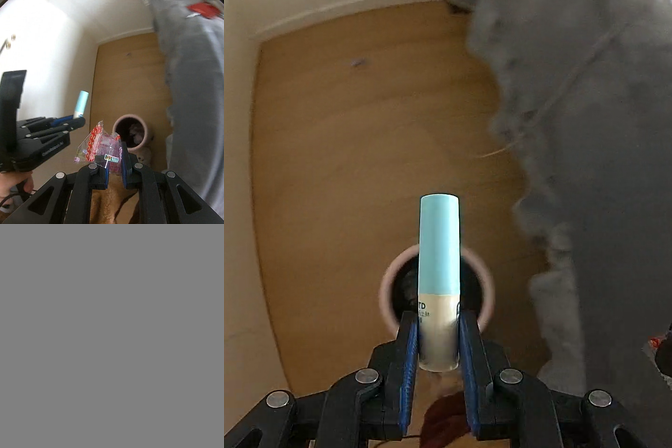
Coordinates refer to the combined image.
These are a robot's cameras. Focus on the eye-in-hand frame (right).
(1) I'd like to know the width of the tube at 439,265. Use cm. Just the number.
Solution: 1.7
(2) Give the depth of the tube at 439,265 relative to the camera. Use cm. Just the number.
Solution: 11.3
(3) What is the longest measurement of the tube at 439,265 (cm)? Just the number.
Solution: 7.2
